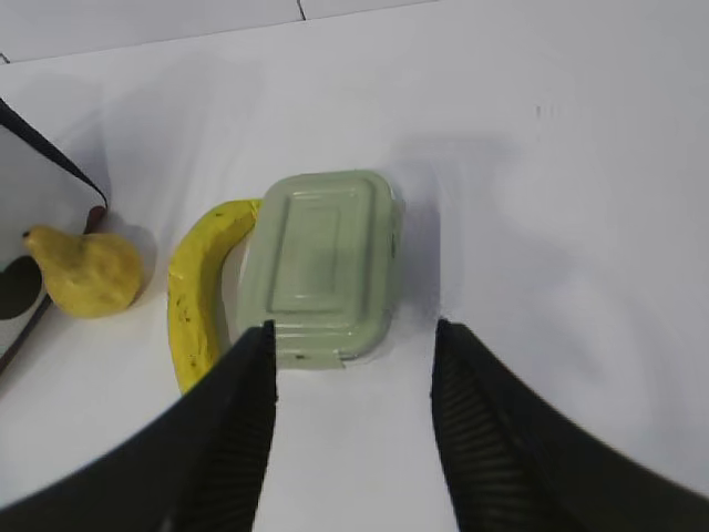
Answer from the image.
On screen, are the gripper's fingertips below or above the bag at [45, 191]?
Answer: In the image, the gripper's fingertips are below the bag at [45, 191].
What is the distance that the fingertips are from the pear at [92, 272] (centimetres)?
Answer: Approximately 36.5 cm.
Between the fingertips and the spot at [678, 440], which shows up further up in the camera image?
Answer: In the camera image, the fingertips appear further up.
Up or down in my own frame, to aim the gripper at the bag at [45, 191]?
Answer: In the gripper frame, pointing straight at the bag at [45, 191] requires the gripper to move down.
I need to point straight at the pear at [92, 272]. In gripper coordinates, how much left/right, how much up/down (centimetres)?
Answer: Aligning the claw with the pear at [92, 272] in the gripper frame takes 19.6 cm to the left and 12.1 cm down.
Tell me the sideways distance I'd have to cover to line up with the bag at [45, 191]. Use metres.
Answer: For the bag at [45, 191]: 0.251 m to the left.
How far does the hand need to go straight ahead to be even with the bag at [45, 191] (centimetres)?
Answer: Estimated 34.7 cm.
